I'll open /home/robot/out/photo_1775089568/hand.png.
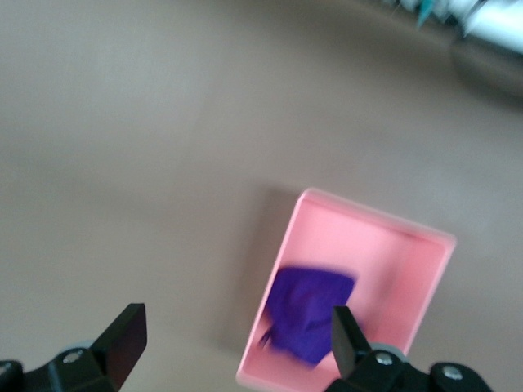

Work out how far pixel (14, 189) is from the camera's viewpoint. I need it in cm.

57.5 cm.

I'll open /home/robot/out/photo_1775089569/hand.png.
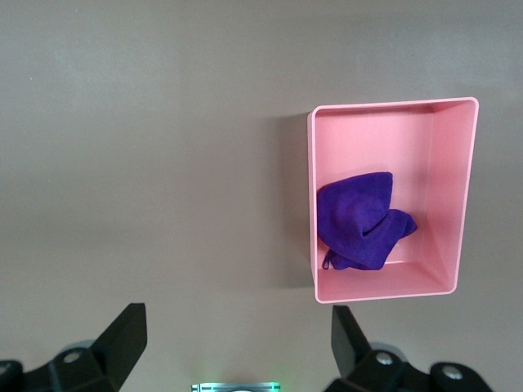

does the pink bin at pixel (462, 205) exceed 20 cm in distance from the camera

Yep.

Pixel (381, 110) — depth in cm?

54.7 cm.

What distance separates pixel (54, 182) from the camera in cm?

56.6 cm.

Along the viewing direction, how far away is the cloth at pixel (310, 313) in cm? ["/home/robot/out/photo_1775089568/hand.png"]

54.4 cm.

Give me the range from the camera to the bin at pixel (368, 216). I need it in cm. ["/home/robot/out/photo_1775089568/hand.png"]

56.6 cm.

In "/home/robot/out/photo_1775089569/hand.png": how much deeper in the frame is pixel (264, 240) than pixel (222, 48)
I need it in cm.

9.5 cm.

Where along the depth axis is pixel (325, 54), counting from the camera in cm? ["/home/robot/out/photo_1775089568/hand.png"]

53.9 cm.

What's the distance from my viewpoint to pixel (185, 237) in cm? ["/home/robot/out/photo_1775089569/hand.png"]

60.2 cm.

